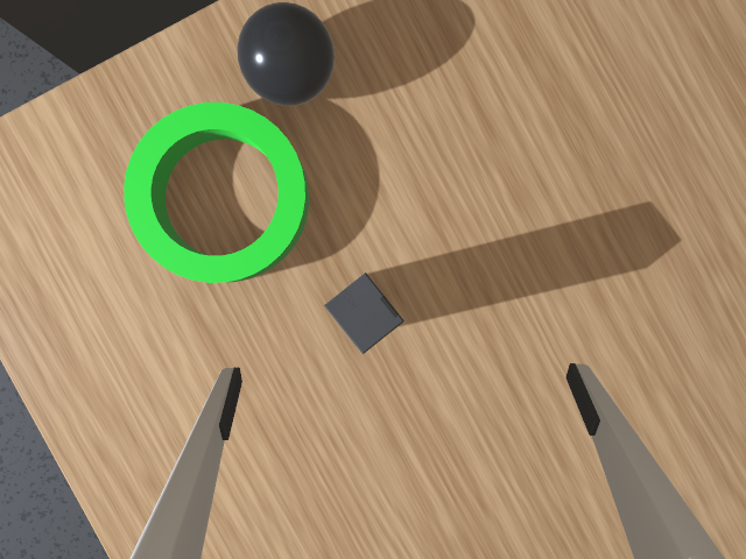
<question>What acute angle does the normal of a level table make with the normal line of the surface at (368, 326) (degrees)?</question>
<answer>0</answer>
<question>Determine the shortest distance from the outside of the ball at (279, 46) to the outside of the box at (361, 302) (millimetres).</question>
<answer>109</answer>
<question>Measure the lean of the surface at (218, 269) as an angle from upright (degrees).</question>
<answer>90</answer>
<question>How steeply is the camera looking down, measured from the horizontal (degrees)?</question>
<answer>89</answer>
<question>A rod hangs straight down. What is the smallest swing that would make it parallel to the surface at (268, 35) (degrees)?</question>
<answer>78</answer>
